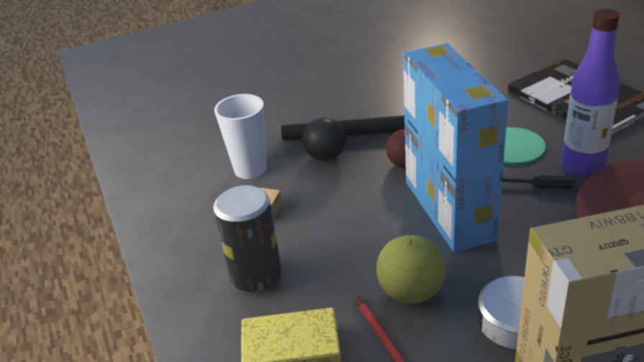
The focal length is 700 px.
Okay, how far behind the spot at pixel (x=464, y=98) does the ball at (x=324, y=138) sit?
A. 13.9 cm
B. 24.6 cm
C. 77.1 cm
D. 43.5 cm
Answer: B
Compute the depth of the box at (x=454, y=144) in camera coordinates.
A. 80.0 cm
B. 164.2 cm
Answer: A
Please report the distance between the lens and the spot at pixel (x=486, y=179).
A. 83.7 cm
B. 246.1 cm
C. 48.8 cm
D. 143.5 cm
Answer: A
